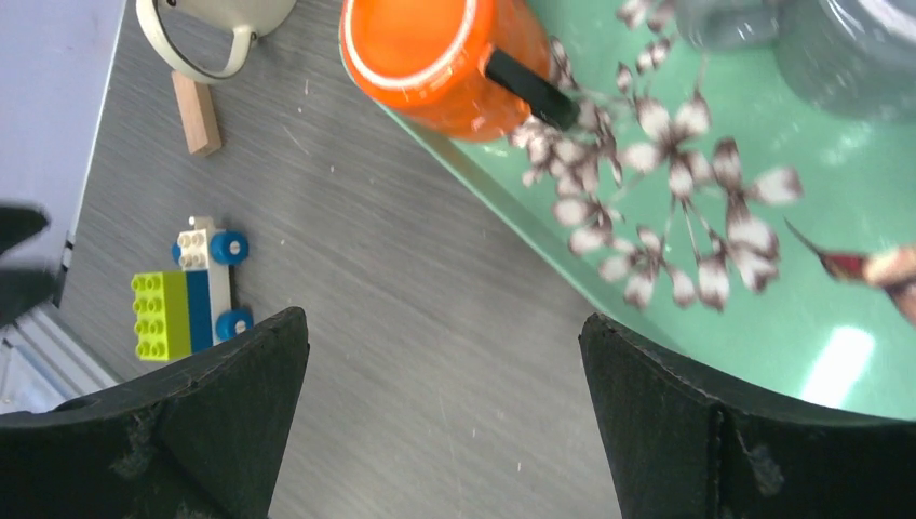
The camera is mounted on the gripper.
Reply with right or left: which side of the green block at (160, 287) is the orange mug on in the image? Return JSON. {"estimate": "right"}
Is the orange mug closer to the camera than the green block at (160, 287)? Answer closer if so, farther if not. Return JSON. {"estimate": "closer"}
Would the fingertips undershoot the green tray at (812, 337) if the gripper advanced 7 centimeters? Return JSON. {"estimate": false}
When the green tray at (812, 337) is moved to the orange mug, does it go right or left in the photo? Return JSON. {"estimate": "left"}
In the image, should the green tray at (812, 337) move up or down to reach the orange mug? Return JSON. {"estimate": "up"}
For moving the orange mug to the green block at (160, 287), state the direction in the image: up or down. Return JSON. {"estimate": "down"}
